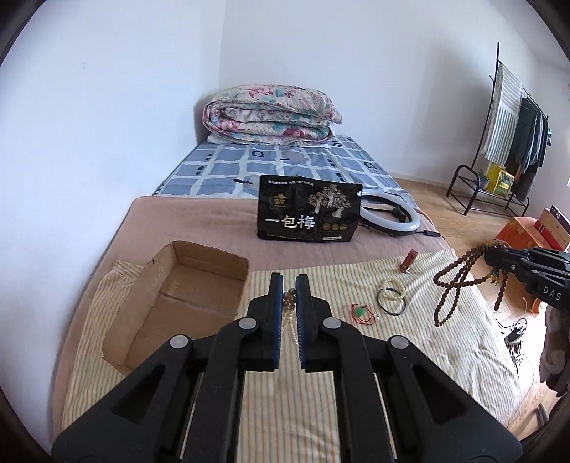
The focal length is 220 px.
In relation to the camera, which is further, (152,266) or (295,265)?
(295,265)

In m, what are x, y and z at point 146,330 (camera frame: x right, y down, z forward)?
(-0.232, 0.176, 0.280)

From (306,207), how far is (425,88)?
1797 mm

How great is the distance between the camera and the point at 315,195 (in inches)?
18.83

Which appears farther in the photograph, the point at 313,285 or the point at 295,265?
the point at 295,265

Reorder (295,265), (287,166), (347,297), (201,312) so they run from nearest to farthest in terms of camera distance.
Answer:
(201,312)
(347,297)
(295,265)
(287,166)

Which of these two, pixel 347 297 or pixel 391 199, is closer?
pixel 347 297

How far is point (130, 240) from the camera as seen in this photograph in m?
0.439

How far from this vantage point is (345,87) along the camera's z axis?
1.365m

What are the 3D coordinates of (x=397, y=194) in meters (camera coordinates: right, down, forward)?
(0.458, -0.122, 0.819)

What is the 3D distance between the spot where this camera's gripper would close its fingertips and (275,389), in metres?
0.236

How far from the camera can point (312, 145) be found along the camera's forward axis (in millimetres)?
1177

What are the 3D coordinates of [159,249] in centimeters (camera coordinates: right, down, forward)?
(-28.8, 5.6, 44.0)

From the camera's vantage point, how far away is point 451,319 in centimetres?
34.7

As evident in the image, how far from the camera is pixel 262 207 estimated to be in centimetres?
47.3

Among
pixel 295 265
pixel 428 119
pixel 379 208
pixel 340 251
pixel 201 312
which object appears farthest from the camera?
pixel 428 119

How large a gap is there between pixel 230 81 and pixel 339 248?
56.14 inches

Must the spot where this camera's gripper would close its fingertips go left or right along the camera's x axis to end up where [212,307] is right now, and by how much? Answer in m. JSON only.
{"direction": "left", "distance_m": 0.125}

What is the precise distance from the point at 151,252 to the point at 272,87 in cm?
101.3

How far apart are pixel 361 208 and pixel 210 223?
1.364 feet

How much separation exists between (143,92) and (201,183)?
15.29 inches

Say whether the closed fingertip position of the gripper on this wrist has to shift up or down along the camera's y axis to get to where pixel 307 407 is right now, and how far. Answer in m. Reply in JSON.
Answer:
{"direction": "down", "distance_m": 0.225}

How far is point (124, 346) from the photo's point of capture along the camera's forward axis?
23.3cm

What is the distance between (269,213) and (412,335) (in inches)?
15.45

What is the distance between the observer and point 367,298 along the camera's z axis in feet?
1.301

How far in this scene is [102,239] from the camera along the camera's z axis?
0.397 m

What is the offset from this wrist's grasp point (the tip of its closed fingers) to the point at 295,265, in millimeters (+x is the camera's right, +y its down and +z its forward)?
(21, 51, 325)
